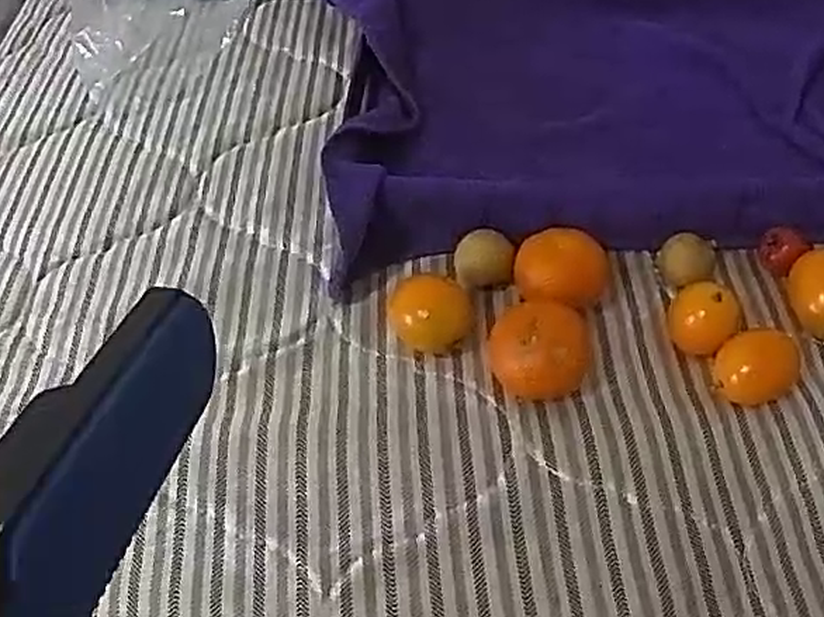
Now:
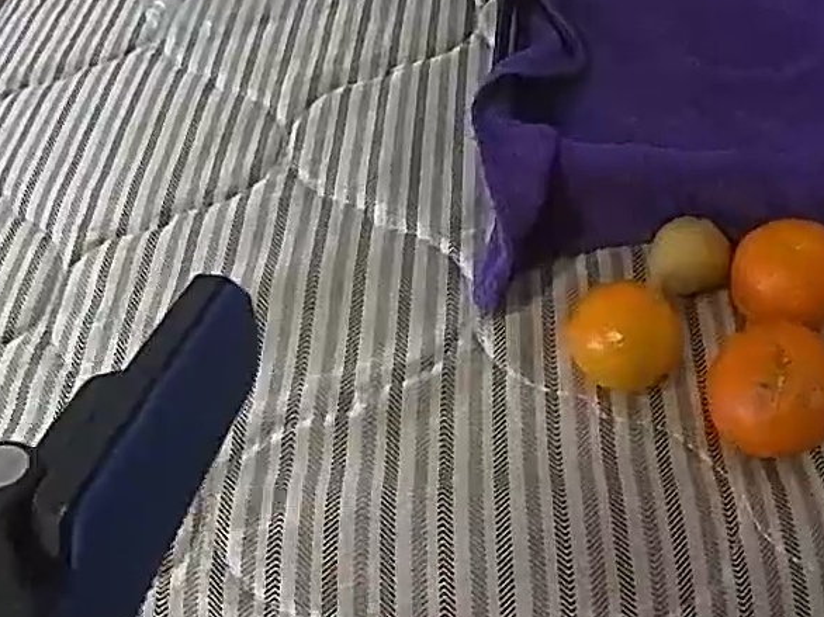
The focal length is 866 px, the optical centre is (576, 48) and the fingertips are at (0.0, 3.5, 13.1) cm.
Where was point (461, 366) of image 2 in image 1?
[319, 339]
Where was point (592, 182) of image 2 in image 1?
[416, 206]
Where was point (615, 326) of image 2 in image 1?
[422, 306]
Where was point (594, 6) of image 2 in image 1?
[433, 76]
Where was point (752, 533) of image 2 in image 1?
[523, 453]
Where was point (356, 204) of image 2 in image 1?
[247, 230]
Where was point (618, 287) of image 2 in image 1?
[426, 279]
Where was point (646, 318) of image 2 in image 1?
[445, 301]
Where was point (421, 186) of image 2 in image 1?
[294, 215]
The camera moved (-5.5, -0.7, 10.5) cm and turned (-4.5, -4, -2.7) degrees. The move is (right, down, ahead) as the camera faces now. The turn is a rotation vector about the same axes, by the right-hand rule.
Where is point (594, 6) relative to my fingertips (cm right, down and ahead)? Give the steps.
Match in image 1: (433, 76)
Lens distortion: small
Corrected for the turn = (433, 76) rotated by (4.5, 4, 2.7) degrees = (495, 3)
Shift in x = 495 - 594 = -99 px
Pixels from centre = 495 - 576 = -81 px
Depth = (focal length × move right - pixels from centre × move ahead) / shift = (866 × (-5.5) - (-81) × 10.5) / (-99) = (-4763 - (-850.5)) / (-99) = -3912.5 / (-99) = 39.5 cm
Right of the camera = (x - centre x) × depth / focal length = (594 - 576) × 39.5 / 866 = 0.8 cm
Down from the camera = (y - centre y) × depth / focal length = (6 - 48) × 39.5 / 866 = -1.9 cm
From the fingertips = (right, down, depth) - fingertips = (0.8, -1.9, 39.5) - (0.0, 3.5, 13.1) = (0.8, -5.4, 26.4) cm
Between the fingers? no
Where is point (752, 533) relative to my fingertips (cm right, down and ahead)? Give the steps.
Match in image 1: (523, 453)
Lens distortion: too large to triangulate
Estimated depth ≈ 21.3 cm
Right of the camera ≈ 5.0 cm
Down from the camera ≈ 13.7 cm
From the fingertips = (right, down, depth) - fingertips = (5.0, 13.7, 21.3) - (0.0, 3.5, 13.1) = (5.0, 10.2, 8.2) cm
Between the fingers? no
